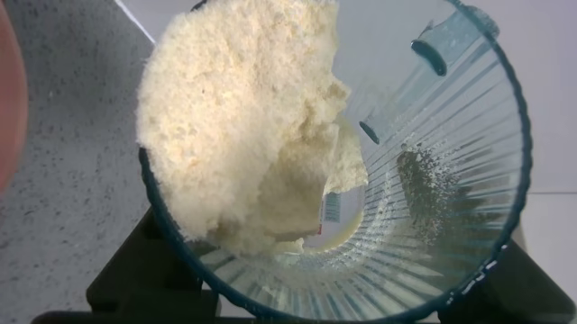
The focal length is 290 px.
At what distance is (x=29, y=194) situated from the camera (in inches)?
7.17

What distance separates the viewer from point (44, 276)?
0.624ft

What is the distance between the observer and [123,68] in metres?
0.269

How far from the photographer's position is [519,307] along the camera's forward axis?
0.066m

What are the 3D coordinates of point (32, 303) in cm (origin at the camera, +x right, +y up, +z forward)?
(-16.0, -8.7, 18.2)

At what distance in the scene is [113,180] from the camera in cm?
25.3

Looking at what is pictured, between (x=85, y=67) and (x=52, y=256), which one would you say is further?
(x=85, y=67)

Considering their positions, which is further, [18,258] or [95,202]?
[95,202]

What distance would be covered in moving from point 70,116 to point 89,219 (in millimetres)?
79

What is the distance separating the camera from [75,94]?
21.7 centimetres

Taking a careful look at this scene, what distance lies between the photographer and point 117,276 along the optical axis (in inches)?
2.69

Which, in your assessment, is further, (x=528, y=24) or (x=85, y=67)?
(x=528, y=24)

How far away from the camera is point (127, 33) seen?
0.901ft

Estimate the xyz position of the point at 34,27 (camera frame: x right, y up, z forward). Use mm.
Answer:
(-164, 90, 189)

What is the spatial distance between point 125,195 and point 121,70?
0.115 m

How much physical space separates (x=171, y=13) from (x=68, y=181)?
0.583 ft

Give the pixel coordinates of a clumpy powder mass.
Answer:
(243, 117)

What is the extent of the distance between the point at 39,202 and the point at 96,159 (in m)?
0.055

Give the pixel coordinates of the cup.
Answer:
(433, 224)
